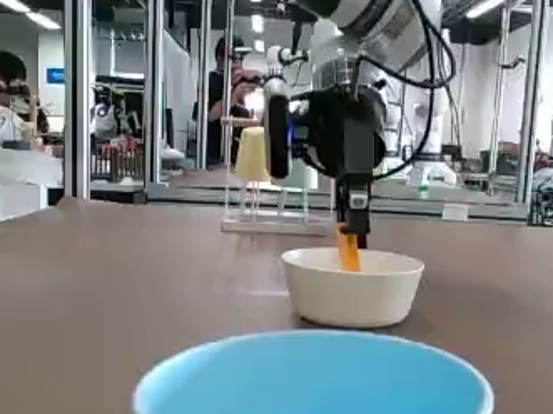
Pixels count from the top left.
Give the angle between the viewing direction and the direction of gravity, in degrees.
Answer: 84
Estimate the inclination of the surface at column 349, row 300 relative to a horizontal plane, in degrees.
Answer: 81
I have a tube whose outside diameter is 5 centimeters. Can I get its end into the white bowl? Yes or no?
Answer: yes
